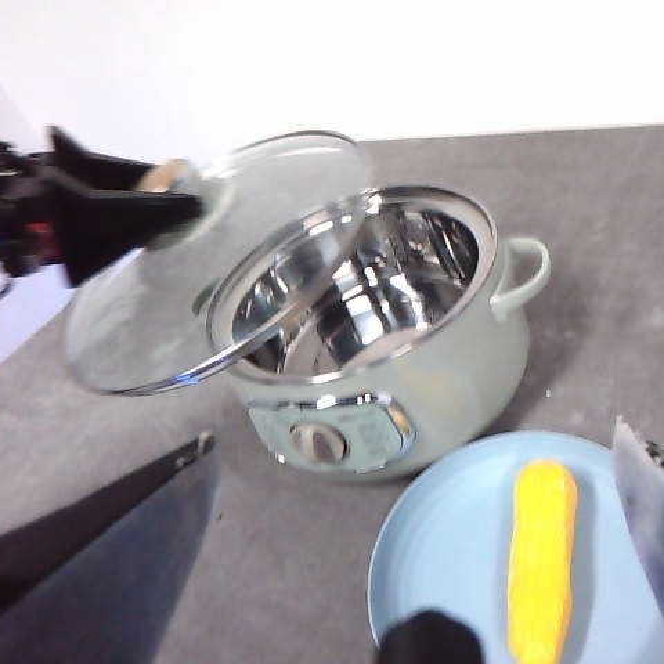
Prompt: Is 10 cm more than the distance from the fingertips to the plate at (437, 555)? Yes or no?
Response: no

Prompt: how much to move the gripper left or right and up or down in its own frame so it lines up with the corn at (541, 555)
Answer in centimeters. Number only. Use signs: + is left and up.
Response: -7.1, -18.7

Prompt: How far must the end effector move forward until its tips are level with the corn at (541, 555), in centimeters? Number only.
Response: 19.4

